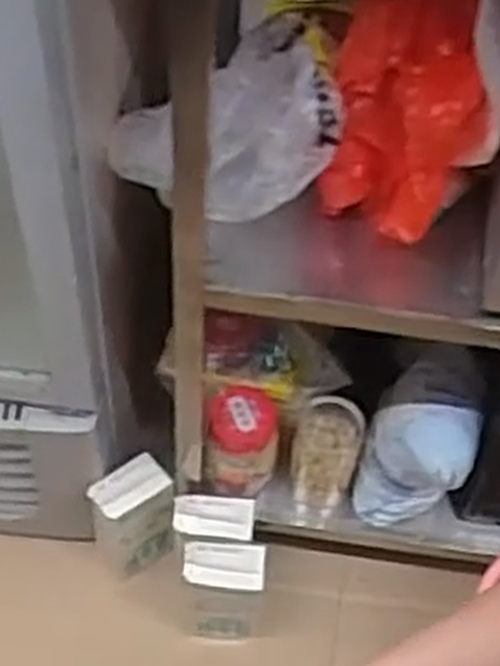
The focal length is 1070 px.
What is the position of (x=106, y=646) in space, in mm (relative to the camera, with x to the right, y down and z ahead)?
(-200, 436, 1448)

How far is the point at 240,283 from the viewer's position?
105.4 centimetres

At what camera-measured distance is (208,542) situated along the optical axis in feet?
4.41

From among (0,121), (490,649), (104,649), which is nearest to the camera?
(490,649)

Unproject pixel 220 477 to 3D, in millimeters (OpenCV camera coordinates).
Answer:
(-40, 193, 1414)

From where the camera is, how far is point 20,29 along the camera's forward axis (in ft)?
2.99

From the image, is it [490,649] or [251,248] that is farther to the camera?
[251,248]

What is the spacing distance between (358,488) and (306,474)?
71mm

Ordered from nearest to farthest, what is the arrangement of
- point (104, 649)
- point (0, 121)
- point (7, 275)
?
point (0, 121) < point (7, 275) < point (104, 649)

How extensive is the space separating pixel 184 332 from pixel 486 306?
31.8cm

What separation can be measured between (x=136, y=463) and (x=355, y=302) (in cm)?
47.7

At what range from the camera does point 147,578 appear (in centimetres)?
150.0

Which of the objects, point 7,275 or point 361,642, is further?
point 361,642

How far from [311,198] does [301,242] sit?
44mm

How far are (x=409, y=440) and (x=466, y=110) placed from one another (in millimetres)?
528

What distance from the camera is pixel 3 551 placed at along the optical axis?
4.908 feet

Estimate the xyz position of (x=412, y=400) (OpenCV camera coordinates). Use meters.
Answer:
(0.210, 0.089, 1.384)

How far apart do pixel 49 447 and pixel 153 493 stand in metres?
0.15

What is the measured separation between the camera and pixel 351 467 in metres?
1.41

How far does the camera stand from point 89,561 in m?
1.54

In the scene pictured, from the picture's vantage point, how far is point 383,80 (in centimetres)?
100.0

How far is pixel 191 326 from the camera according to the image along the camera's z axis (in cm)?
113.3
